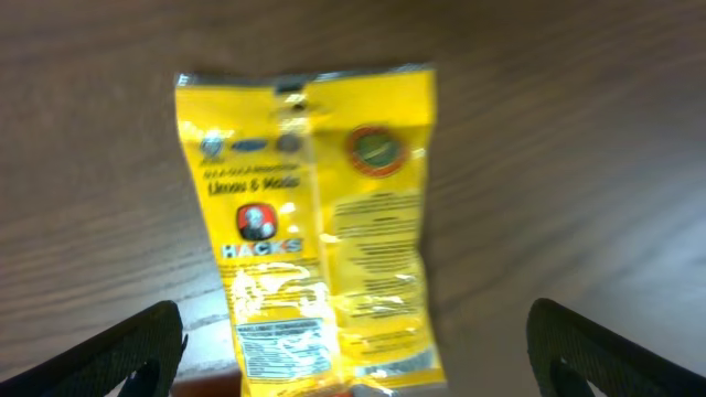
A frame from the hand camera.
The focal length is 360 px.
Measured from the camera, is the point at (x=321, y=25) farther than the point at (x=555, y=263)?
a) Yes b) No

b

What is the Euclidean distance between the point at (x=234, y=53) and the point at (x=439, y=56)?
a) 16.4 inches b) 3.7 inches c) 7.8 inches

b

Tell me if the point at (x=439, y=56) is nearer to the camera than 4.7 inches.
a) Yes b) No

b

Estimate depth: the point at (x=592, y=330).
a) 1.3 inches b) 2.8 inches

b

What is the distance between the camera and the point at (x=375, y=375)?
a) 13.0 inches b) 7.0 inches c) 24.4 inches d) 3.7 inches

b

